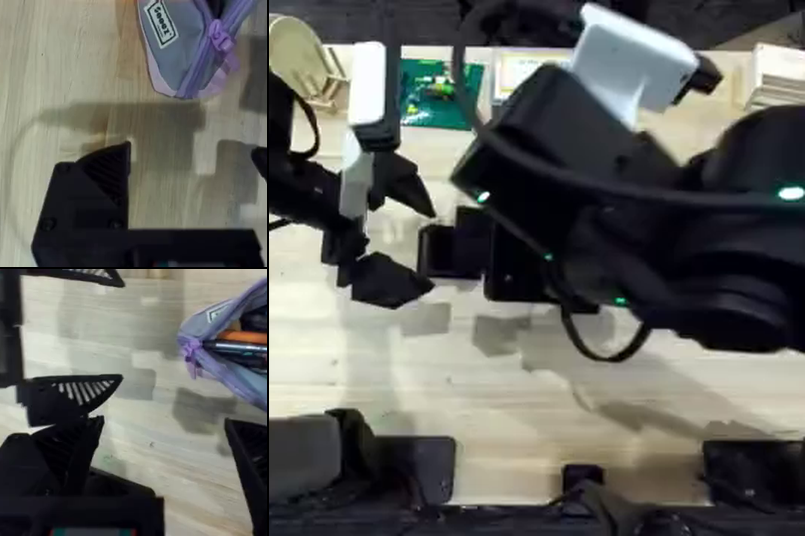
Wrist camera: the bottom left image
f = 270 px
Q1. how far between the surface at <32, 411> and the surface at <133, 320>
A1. around 191 mm

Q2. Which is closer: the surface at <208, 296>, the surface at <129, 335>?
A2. the surface at <208, 296>

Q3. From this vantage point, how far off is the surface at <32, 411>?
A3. around 252 mm

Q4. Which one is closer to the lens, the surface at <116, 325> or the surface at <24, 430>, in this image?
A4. the surface at <116, 325>

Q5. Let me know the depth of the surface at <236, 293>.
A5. around 299 mm

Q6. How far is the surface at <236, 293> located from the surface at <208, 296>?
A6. around 32 mm

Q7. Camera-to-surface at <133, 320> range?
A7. around 371 mm

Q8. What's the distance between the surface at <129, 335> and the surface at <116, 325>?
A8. around 24 mm

